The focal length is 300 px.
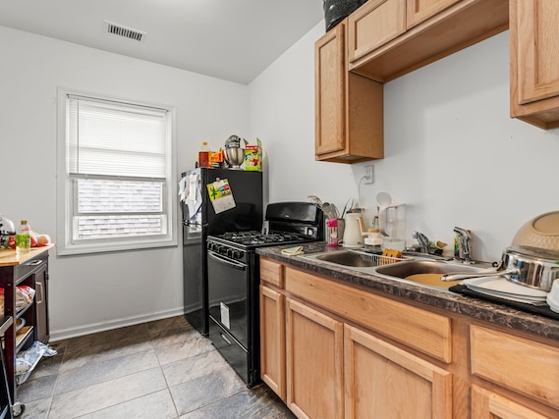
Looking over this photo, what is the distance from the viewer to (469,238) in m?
1.30

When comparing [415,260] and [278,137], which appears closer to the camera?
[415,260]

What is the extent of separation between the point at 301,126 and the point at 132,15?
4.95 feet

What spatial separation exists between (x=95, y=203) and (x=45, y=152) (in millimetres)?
556

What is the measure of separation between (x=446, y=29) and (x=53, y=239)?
10.4 feet

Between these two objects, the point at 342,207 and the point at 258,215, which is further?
the point at 258,215

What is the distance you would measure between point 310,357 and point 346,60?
1.59 metres

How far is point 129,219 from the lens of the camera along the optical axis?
2.98m

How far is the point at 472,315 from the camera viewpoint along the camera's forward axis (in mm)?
750

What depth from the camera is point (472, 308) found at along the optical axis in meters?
0.75

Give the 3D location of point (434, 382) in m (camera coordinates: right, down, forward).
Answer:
(0.46, 0.51, 0.85)

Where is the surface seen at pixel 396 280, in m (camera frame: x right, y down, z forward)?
(0.41, 0.24, 1.01)

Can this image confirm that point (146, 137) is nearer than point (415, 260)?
No

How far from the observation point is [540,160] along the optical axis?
1.13m

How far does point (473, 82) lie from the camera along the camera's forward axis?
53.0 inches

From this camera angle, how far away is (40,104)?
8.43 feet

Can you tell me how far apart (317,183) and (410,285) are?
1.52m

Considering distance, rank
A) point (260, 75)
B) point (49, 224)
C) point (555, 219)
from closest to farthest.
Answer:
point (555, 219), point (49, 224), point (260, 75)

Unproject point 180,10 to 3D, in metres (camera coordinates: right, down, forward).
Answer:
(-0.72, -1.45, 2.20)

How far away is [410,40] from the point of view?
4.39 feet

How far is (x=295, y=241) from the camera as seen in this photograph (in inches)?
82.8

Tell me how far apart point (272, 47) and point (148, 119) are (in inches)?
55.6

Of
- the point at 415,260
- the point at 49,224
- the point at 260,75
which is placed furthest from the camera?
the point at 260,75
